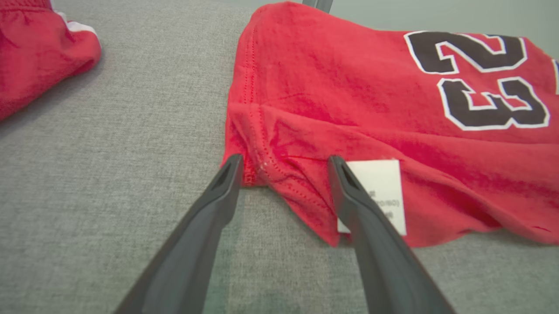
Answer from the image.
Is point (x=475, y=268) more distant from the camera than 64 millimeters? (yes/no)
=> Yes
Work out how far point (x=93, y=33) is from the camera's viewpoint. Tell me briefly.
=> I'd say 154 millimeters.
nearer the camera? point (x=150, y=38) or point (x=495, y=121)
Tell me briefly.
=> Closer: point (x=495, y=121)
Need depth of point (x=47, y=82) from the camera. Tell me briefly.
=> Around 120 millimeters.
